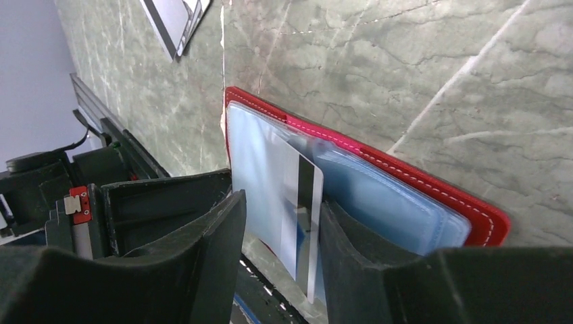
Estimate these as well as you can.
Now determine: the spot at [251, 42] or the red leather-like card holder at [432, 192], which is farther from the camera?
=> Given the spot at [251, 42] and the red leather-like card holder at [432, 192], the farther one from the lens is the spot at [251, 42].
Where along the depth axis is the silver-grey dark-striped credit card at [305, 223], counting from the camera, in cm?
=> Seen from the camera, the silver-grey dark-striped credit card at [305, 223] lies at a depth of 15.2 cm.
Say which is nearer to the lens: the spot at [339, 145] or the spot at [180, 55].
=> In the comparison between the spot at [339, 145] and the spot at [180, 55], the closer to the camera is the spot at [339, 145].
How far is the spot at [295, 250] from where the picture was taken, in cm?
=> Seen from the camera, the spot at [295, 250] lies at a depth of 16.7 cm.
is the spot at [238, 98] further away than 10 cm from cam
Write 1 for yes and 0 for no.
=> 1
